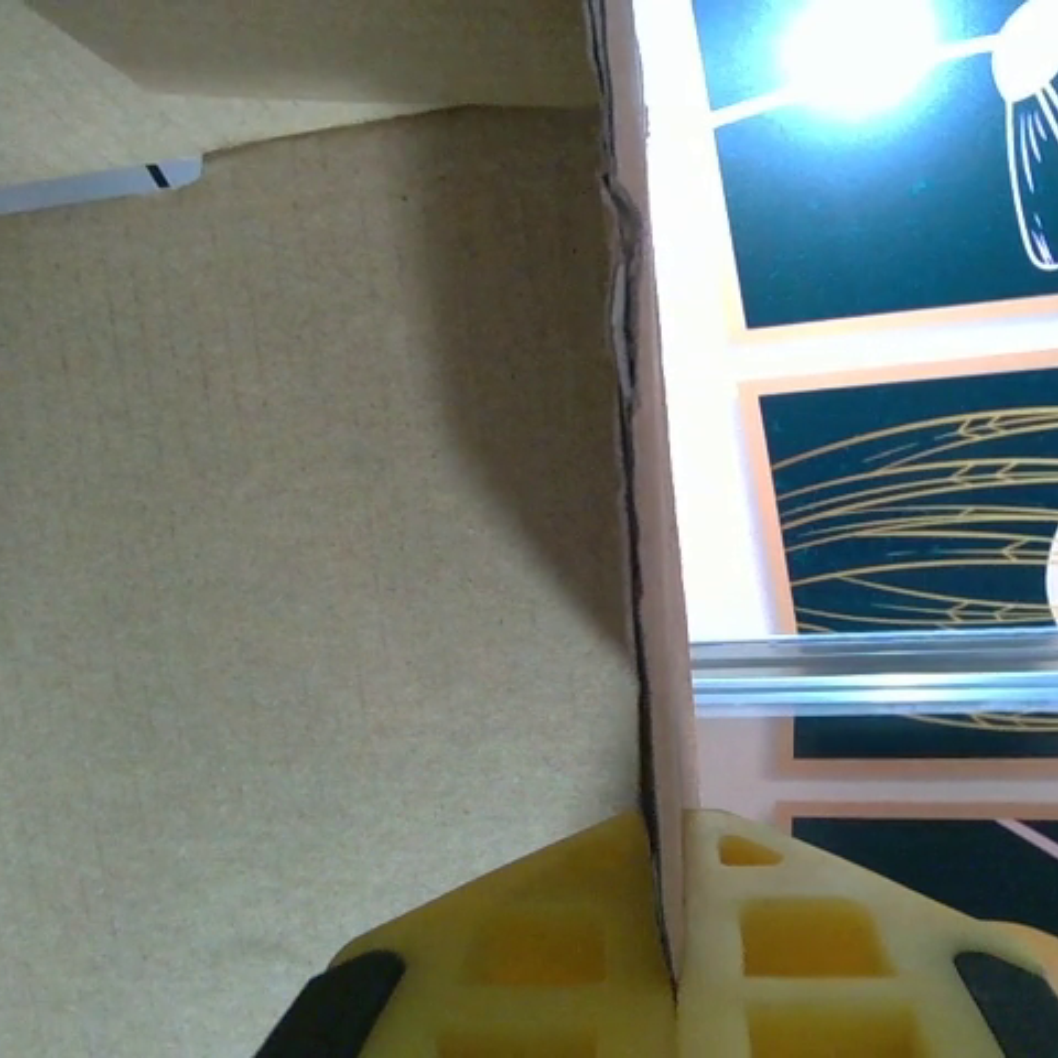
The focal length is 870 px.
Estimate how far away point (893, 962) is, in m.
0.063
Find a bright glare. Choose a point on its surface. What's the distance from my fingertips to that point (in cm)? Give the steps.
Where the fingertips would meet: at (671, 859), depth ≈ 9.3 cm
Bright glare: at (856, 56), depth ≈ 35.9 cm
Forward = object depth − fingertip depth = 35.9 − 9.3 = 26.6 cm
Right of the fingertips ≈ 8.3 cm
Down from the fingertips ≈ -23.5 cm
Straight-line distance = √(forward² + right² + down²) = √(26.6² + 8.3² + (-23.5)²) = 36.5 cm
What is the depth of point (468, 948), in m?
0.066
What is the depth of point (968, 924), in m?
0.066
